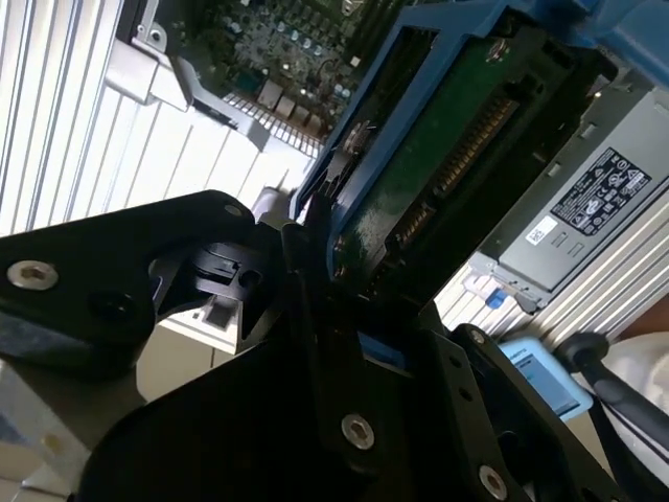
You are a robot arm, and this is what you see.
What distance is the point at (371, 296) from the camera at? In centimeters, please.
11.1 cm
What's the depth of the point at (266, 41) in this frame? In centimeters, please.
41.2 cm
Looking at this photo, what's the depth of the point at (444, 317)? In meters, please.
0.604 m
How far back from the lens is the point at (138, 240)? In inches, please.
3.4 in
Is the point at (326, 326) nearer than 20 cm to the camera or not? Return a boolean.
true
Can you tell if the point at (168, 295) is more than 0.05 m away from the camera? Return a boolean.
true
